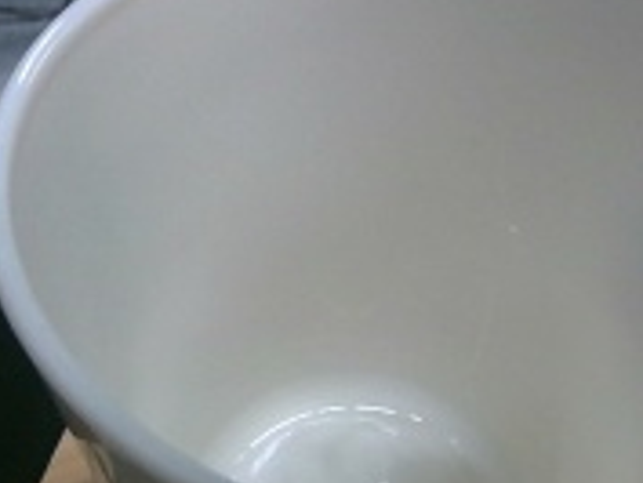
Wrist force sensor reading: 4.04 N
Looking at this photo, what's the depth of the white paper cup at column 455, row 216?
roughly 4.9 inches

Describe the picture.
It is a close-up view into an empty-looking white cup or similar container, with small bits of a dark background and a tan surface at the left edge.

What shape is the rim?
The rim is curved and rounded.

What's the camera depth reading for the point at column 343, row 285?
roughly 5.5 inches

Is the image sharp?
No, the image is soft and somewhat blurry.

Distance between the point at column 405, row 147 and the point at column 405, row 401 please
roughly 2.4 inches

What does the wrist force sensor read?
4.04 N

